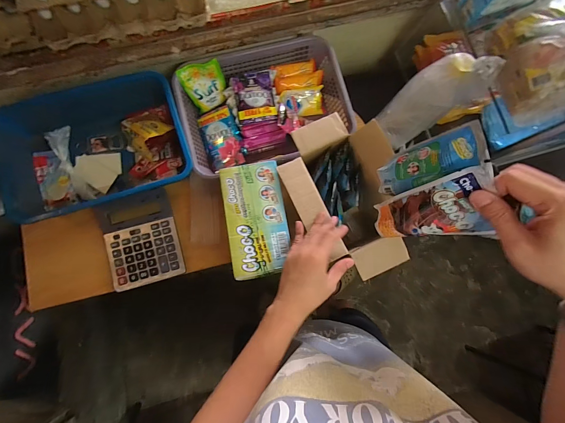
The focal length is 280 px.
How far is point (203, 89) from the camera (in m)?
0.60
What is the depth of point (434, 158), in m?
0.31
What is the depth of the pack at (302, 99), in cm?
65.2
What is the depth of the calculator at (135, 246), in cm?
60.0
